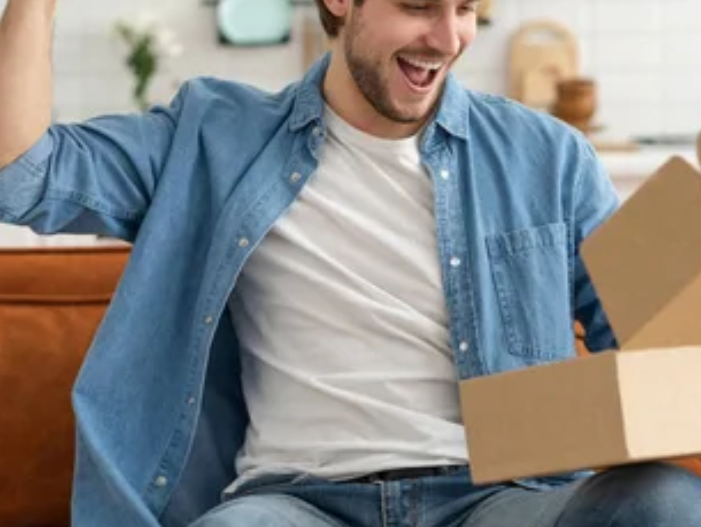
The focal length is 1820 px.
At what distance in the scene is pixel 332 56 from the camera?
7.84 ft

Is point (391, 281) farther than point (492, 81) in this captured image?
No

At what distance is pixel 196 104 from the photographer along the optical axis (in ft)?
7.67

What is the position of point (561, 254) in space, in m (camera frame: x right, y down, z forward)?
(0.27, -0.01, 2.31)

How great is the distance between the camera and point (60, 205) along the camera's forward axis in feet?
7.08

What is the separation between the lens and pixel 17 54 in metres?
2.06

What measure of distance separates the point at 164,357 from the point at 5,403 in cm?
31

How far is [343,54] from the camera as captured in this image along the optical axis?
233cm

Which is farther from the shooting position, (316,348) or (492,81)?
(492,81)

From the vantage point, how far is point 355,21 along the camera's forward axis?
228 cm

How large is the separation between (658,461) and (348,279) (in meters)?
0.51

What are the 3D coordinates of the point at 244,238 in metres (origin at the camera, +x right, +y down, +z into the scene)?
(-0.13, -0.03, 2.24)

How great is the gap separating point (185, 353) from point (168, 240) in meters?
0.14

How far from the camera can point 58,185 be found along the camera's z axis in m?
2.14

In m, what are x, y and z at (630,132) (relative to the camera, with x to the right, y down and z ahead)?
(0.86, -0.40, 5.56)

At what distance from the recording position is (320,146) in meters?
2.33

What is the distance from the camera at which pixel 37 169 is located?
2.10m

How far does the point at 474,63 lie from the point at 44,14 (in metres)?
3.56

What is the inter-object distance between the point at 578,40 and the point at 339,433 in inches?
139

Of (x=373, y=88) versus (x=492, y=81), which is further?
(x=492, y=81)

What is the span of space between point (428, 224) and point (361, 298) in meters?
0.14
